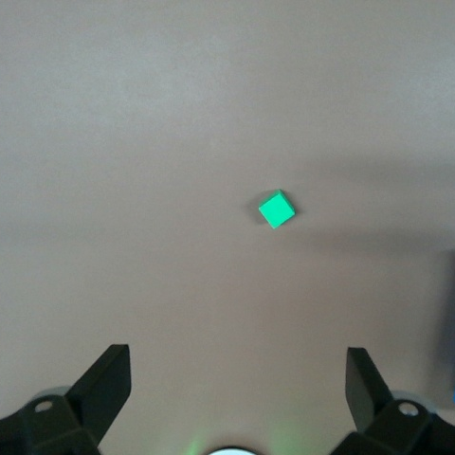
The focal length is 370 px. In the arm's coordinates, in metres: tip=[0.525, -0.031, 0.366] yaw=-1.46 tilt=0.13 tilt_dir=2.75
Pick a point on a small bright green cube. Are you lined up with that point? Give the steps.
Small bright green cube: pixel (276, 209)
Going straight down, the gripper lands at: (270, 225)
Error right in the image ≈ 0.009 m
Error up in the image ≈ 0.024 m
Image right, in the arm's axes = (cos(yaw), sin(yaw)) = (cos(-1.46), sin(-1.46)) = (0.111, -0.994)
Image up, in the arm's axes = (-sin(yaw), cos(yaw)) = (0.994, 0.111)
Move = error right × image right + error up × image up = 0.009 × (0.111, -0.994) + 0.024 × (0.994, 0.111) = (0.025, -0.006) m
Target = tip + move = (0.525, -0.031) + (0.025, -0.006) = (0.550, -0.037) m
Length of the move = √(0.025² + (-0.006)²) = 0.026 m
Lined up (within 0.02 m)? 0.026 ≥ 0.02, so no
